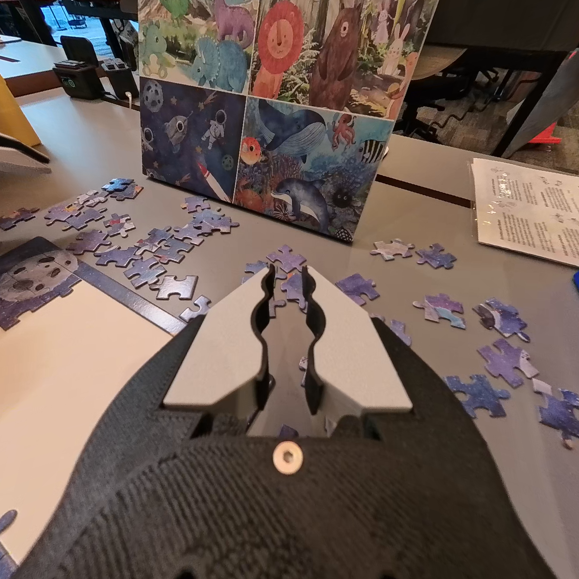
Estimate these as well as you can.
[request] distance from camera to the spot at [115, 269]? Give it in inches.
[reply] Roughly 9.4 inches from the viewpoint.
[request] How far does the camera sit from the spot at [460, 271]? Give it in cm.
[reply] The spot at [460, 271] sits about 24.1 centimeters away.
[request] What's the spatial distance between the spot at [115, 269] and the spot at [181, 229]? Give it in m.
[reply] Straight line: 0.077 meters.
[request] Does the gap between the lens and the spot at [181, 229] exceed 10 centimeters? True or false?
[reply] True
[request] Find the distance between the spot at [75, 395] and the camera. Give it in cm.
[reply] Its depth is about 16.6 centimeters.
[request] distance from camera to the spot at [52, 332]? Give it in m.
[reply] Its depth is about 0.194 meters.
